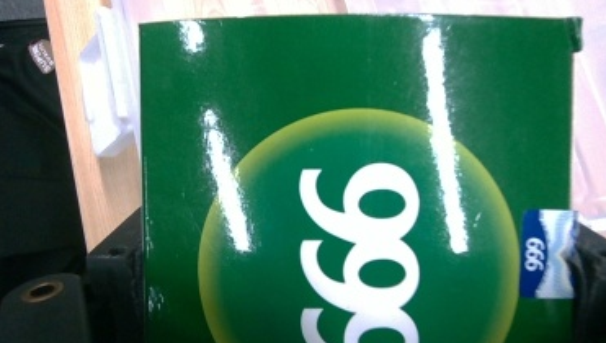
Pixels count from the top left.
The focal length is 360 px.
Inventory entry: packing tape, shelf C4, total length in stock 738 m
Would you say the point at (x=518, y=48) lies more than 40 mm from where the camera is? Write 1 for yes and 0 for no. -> 1
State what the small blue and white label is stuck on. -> The blue and white label is on the right side of the green box.
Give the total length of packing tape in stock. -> 738 m
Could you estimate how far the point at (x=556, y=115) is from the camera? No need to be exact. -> around 65 mm
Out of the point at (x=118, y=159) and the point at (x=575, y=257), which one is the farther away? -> the point at (x=118, y=159)
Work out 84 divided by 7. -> 12
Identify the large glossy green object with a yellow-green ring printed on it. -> It is a green cardboard box with large white characters on it.
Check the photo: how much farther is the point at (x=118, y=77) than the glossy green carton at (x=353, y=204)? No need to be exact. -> around 126 mm
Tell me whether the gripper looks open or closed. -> Open, around a box
